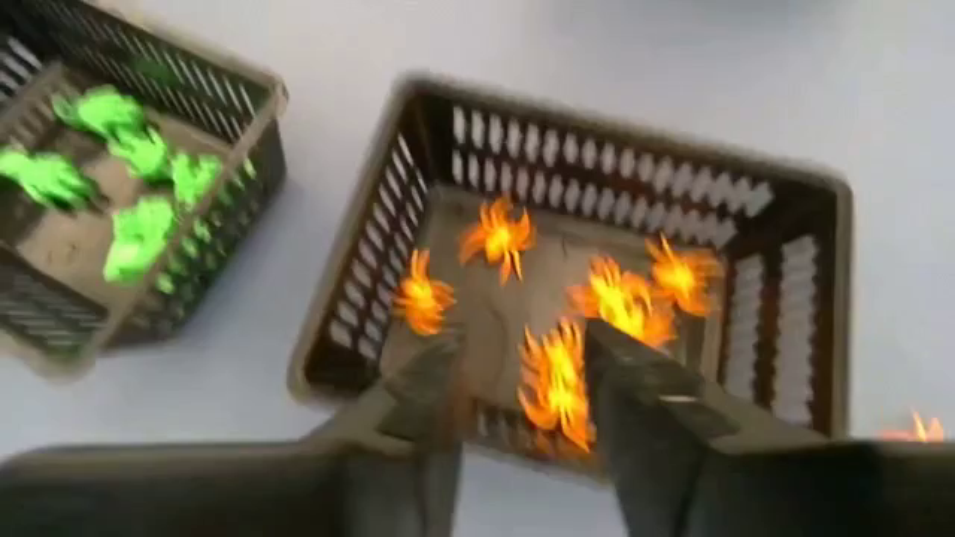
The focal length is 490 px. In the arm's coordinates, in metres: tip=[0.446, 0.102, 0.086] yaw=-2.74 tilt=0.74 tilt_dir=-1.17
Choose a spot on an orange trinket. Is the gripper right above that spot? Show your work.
Orange trinket: pixel (555, 372)
Going straight down, the gripper lands at: (503, 395)
Error right in the image ≈ 0.020 m
Error up in the image ≈ 0.009 m
Image right, in the arm's axes = (cos(yaw), sin(yaw)) = (cos(-2.74), sin(-2.74)) = (-0.920, -0.391)
Image up, in the arm's axes = (-sin(yaw), cos(yaw)) = (0.391, -0.920)
Move = error right × image right + error up × image up = 0.020 × (-0.920, -0.391) + 0.009 × (0.391, -0.920) = (-0.015, -0.016) m
Goal = tip + move = (0.446, 0.102) + (-0.015, -0.016) = (0.431, 0.086) m
Distance to move = √((-0.015)² + (-0.016)²) = 0.022 m
Lined up (within 0.02 m)? 0.022 ≥ 0.02, so no
